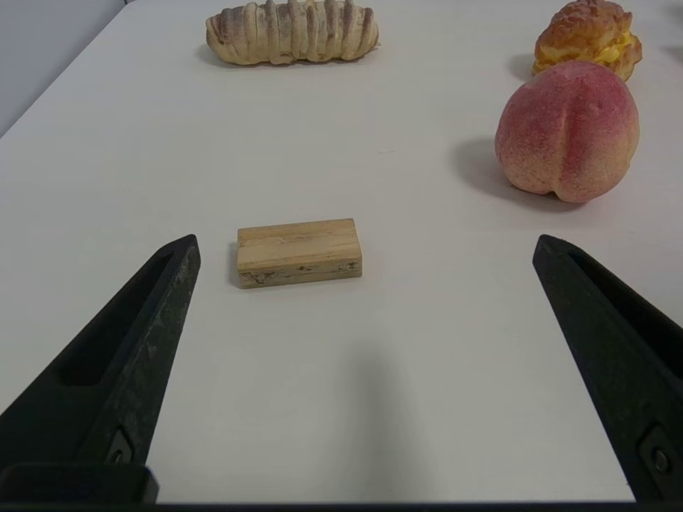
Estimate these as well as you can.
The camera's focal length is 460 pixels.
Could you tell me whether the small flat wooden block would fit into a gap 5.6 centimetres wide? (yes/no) Yes.
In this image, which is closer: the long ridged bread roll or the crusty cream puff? The crusty cream puff.
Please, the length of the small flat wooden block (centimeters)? 6.1 centimetres.
